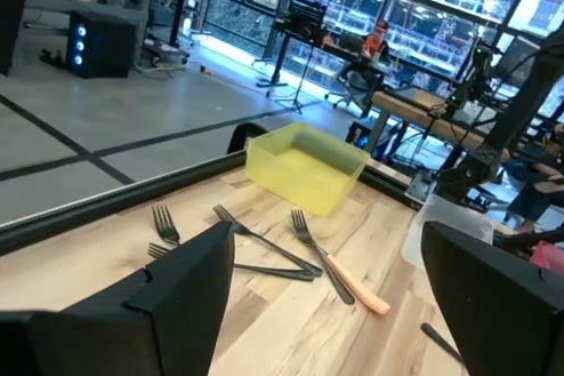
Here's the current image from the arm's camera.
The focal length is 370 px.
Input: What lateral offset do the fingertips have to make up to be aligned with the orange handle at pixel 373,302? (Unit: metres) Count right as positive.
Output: 0.088
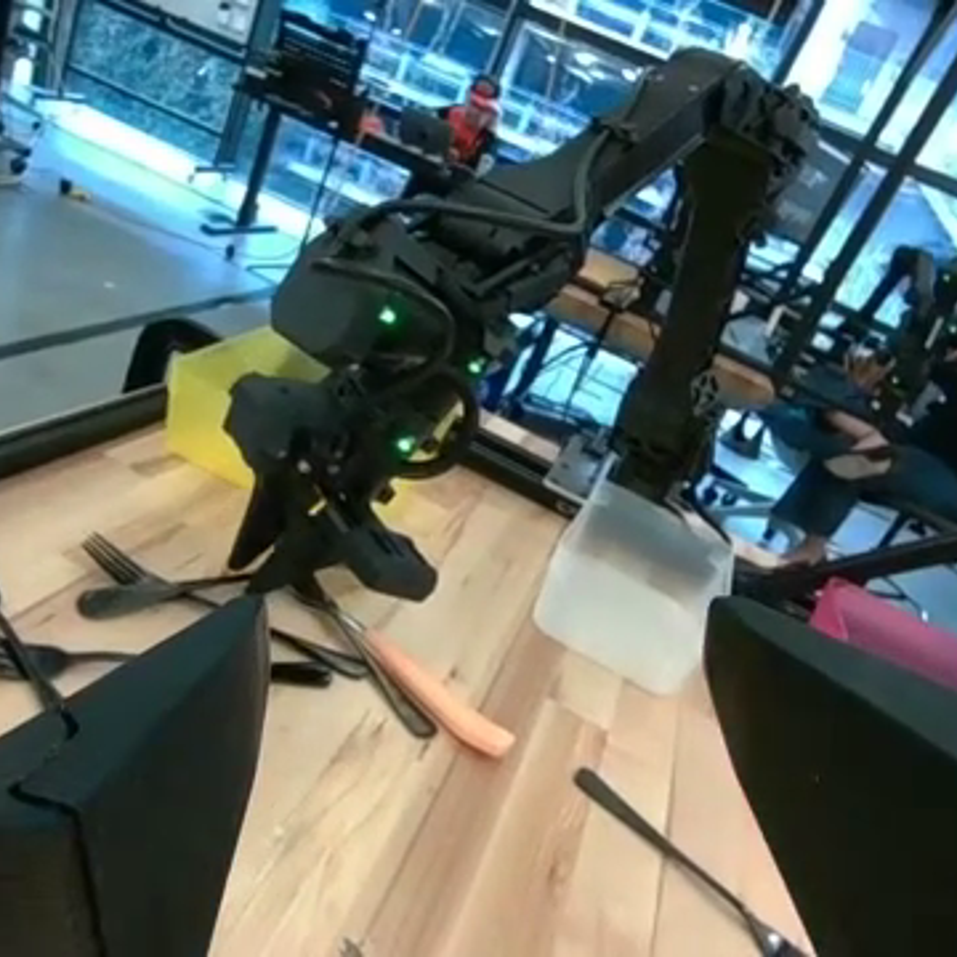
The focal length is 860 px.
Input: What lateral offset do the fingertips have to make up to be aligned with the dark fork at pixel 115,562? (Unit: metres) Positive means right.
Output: -0.183
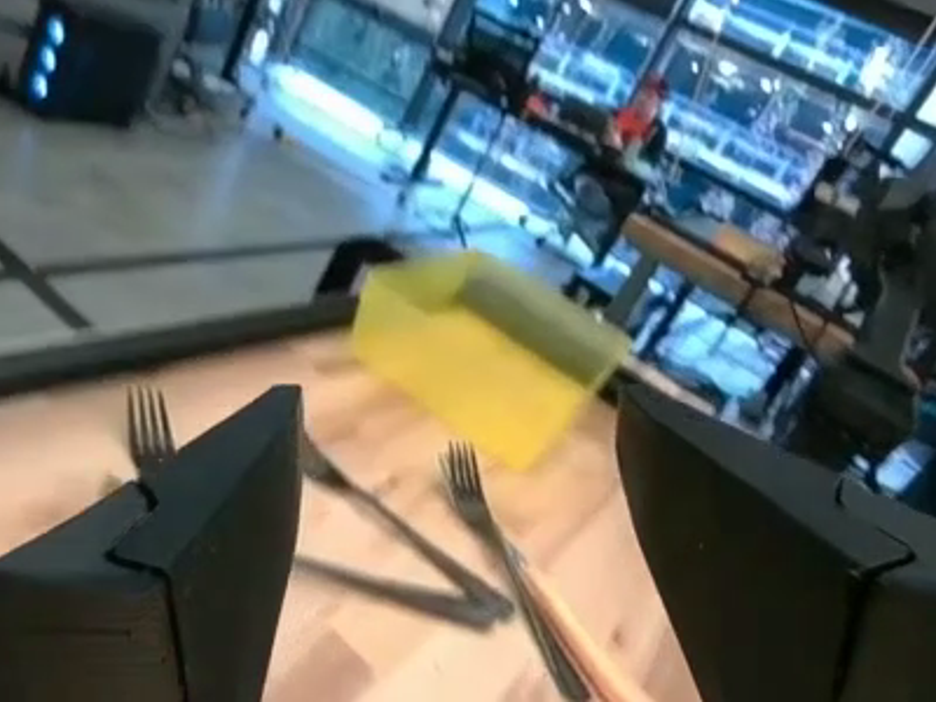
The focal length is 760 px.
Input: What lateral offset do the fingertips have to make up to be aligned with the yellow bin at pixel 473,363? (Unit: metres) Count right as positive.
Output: 0.047
